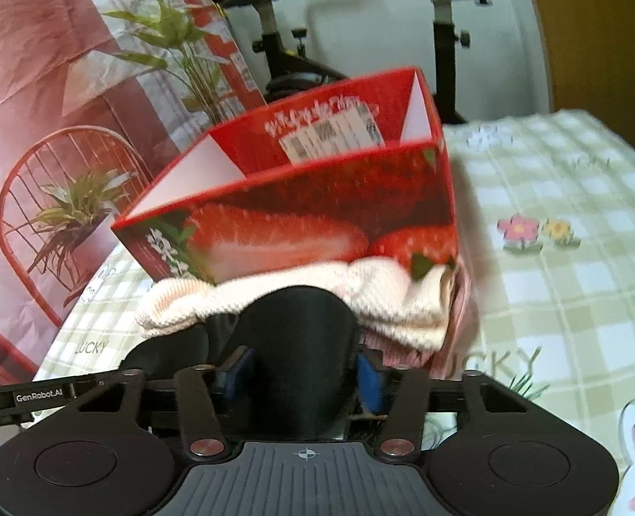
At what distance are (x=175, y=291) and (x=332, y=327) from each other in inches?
7.60

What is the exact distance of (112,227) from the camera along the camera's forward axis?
27.9 centimetres

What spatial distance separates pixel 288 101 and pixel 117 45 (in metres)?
0.612

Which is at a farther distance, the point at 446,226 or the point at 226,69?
the point at 226,69

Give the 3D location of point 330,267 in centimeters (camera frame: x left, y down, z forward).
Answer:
(-0.9, 0.6, 22.7)

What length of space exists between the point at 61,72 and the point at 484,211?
85.8 cm

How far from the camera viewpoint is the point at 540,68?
2.145ft

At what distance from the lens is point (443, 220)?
0.192 meters

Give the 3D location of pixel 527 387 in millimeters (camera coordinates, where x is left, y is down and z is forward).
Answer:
(-131, 77, 157)

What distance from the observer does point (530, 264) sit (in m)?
0.224

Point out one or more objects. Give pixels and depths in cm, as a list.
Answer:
- pink knit cloth [404,355]: 18.0 cm
- green checked tablecloth [556,302]: 18.9 cm
- red plant-print backdrop [59,146]: 51.2 cm
- cream knit cloth [387,294]: 19.0 cm
- open red strawberry box [318,225]: 21.7 cm

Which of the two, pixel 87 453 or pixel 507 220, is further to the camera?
pixel 507 220

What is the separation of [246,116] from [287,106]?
2.40 inches

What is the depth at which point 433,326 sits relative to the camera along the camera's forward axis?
0.547ft

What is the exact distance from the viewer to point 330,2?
3.237 feet

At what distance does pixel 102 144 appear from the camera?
0.604 metres

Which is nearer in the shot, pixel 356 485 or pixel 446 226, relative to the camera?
pixel 356 485

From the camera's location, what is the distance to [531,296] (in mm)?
203
